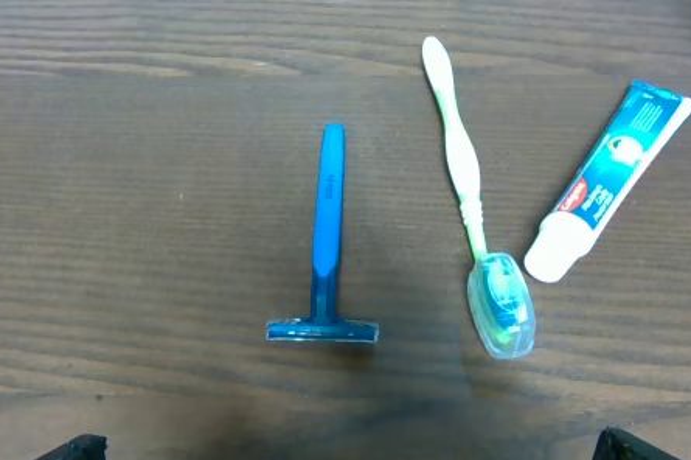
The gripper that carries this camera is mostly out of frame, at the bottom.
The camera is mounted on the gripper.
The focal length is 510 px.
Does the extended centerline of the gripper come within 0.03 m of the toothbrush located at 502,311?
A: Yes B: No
B

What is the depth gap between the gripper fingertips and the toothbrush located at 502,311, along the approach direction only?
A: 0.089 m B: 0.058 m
A

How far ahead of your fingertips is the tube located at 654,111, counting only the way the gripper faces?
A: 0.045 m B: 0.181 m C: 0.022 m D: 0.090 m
B

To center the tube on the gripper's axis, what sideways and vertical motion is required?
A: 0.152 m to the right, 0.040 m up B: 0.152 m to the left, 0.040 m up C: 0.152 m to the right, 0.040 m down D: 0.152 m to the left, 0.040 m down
A

